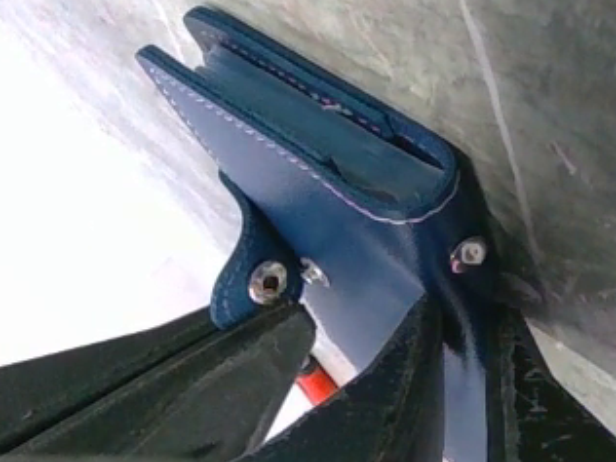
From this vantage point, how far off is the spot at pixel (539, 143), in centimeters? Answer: 10.1 cm
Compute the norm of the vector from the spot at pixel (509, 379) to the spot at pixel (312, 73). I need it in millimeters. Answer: 66 mm
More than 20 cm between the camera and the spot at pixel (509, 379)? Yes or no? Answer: no
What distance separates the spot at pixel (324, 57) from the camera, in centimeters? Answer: 14.0 cm
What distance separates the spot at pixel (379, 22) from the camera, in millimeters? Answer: 113 mm
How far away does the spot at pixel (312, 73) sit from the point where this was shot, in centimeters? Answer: 14.5 cm
